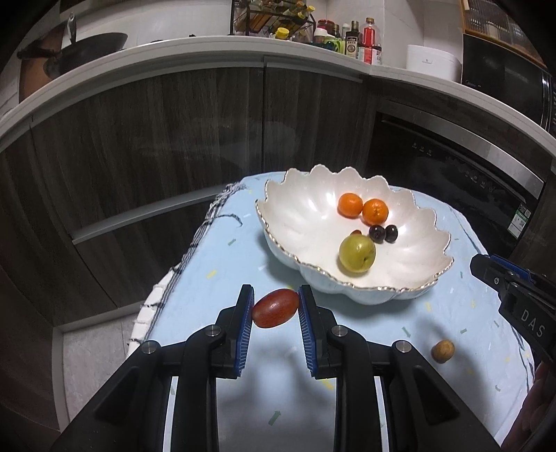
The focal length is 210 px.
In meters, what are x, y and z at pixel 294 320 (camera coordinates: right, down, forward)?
(0.021, 0.090, 0.217)

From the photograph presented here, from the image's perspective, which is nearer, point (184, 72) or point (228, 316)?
point (228, 316)

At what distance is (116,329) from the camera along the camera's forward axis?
0.600m

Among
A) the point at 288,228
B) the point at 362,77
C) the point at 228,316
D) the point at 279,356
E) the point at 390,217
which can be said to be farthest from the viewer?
the point at 362,77

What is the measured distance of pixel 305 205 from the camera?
0.360 meters

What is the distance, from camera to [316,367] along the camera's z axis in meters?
0.061

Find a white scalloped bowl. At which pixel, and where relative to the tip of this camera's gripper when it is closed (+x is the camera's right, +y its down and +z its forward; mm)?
[299, 223], offset (38, -56, 205)

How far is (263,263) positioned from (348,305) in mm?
121

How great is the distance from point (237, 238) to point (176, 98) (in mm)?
344

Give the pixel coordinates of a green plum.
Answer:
(357, 254)

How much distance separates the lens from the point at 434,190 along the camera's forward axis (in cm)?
50.4

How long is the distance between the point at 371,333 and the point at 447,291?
0.159 m

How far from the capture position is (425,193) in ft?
1.756

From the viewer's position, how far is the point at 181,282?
0.240 metres

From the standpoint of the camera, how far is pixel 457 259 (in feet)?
0.935

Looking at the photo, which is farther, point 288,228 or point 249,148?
point 249,148

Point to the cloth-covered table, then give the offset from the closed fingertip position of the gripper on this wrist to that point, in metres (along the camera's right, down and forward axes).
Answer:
(195, 305), offset (-0.090, 0.043, 0.090)

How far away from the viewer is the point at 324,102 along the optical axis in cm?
53.1

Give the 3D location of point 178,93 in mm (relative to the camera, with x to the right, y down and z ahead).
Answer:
(-210, -309, 351)

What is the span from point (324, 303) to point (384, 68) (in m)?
0.696

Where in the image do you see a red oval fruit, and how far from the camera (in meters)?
(275,307), 0.103 meters
